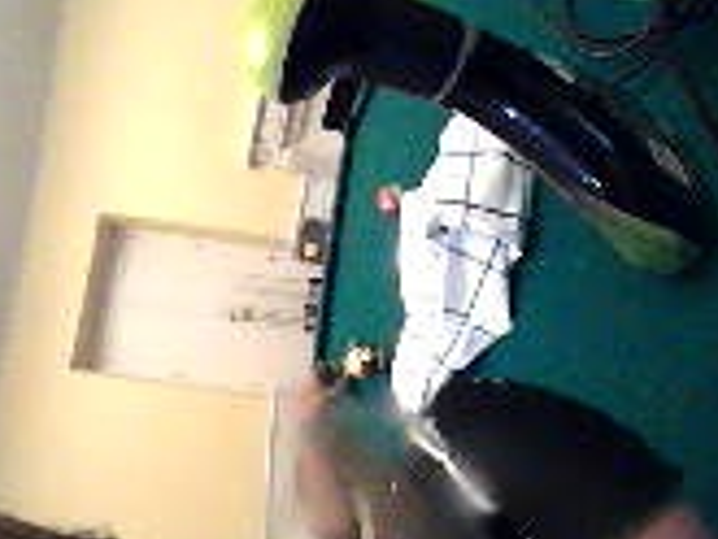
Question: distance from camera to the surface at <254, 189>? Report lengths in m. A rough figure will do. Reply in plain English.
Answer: Somewhere near 3.3 m.

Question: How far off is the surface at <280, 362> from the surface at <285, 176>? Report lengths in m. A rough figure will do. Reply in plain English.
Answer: That's roughly 1.8 m.

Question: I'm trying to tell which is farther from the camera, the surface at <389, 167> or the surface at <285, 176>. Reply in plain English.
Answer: The surface at <285, 176> is the more distant one.

